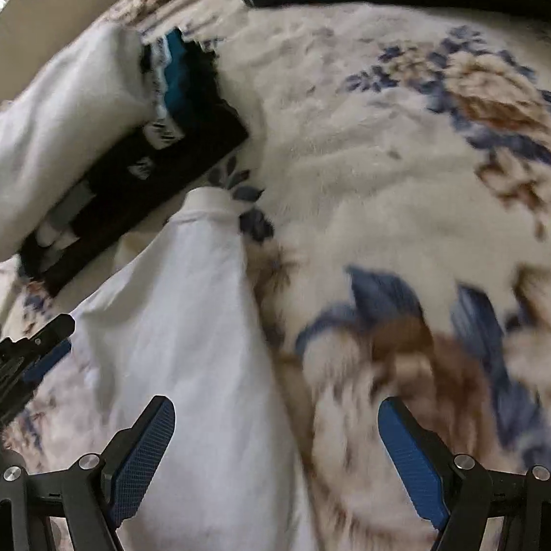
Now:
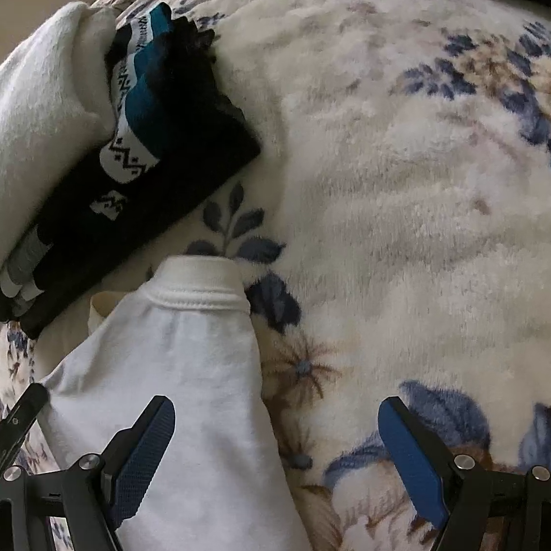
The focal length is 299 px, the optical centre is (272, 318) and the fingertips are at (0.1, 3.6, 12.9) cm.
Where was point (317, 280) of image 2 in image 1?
[285, 209]
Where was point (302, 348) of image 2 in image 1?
[275, 254]
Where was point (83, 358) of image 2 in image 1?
[120, 279]
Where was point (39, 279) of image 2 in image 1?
[75, 228]
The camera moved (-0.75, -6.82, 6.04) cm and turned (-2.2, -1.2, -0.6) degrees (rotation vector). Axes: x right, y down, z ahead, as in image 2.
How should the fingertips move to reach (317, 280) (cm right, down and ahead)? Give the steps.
In image 1: (285, 209)
Lens distortion: too large to triangulate
Estimated depth ≈ 14.1 cm
Right of the camera = (x − centre x) × depth ÷ focal length = (317 − 272) × 14.1 ÷ 299 = 2.1 cm
Down from the camera = (y − centre y) × depth ÷ focal length = (280 − 318) × 14.1 ÷ 299 = -1.8 cm
Offset = (right, down, depth) − fingertips = (2.1, -1.8, 14.1) − (0.1, 3.6, 12.9) = (2.0, -5.4, 1.2) cm
Is that point where the fingertips would close? no
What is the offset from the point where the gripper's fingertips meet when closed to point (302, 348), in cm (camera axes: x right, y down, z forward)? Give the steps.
In image 1: (275, 254)
Lens distortion: small
Without the rotation = (275, 254) rotated by (2.2, 1.2, 0.6) degrees = (282, 242)
Shift in y = 242 − 348 = -106 px
Pixels from centre = 242 − 318 = -76 px
Depth = (focal length × move down − pixels from centre × move ahead) ÷ shift = (299 × (-6.82) − (-76) × 6.04) ÷ (-106) = (-2039.18 − (-459.04)) ÷ (-106) = -1580.14 ÷ (-106) = 14.9 cm
Right of the camera = (x − centre x) × depth ÷ focal length = (302 − 272) × 14.9 ÷ 299 = 1.5 cm
Down from the camera = (y − centre y) × depth ÷ focal length = (348 − 318) × 14.9 ÷ 299 = 1.5 cm
Offset = (right, down, depth) − fingertips = (1.5, 1.5, 14.9) − (0.1, 3.6, 12.9) = (1.4, -2.1, 2.0) cm
Is that point where the fingertips would close? no
